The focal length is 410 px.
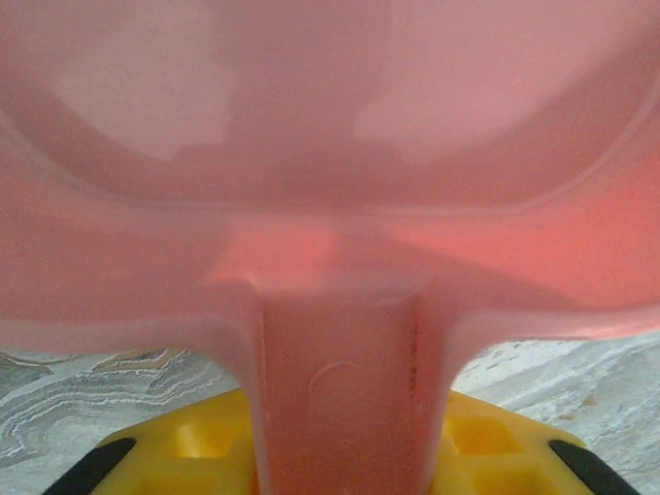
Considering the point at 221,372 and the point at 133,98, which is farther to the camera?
the point at 221,372

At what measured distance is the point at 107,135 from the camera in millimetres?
76

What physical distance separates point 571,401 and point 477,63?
9.7 cm

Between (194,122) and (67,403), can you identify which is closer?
(194,122)

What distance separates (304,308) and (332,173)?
31mm

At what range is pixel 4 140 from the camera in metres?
0.074

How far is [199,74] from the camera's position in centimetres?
7.3

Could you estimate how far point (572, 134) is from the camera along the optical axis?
0.263 feet

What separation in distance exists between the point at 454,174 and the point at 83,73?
0.235 feet

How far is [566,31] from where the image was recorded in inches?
2.87

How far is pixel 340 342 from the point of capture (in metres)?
0.061

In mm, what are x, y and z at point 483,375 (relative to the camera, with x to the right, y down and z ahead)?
(40, 34, 107)

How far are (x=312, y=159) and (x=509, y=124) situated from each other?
3.9 centimetres

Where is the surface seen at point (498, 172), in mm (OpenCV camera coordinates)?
(33, -15, 81)

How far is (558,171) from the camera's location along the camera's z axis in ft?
0.268

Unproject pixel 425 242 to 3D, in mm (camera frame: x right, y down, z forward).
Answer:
(16, -1, 72)

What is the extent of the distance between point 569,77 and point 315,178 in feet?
0.172

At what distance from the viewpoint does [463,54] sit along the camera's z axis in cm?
7.3

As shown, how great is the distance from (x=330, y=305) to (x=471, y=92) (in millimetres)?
49

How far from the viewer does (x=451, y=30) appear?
71mm

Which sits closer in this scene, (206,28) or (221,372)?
(206,28)
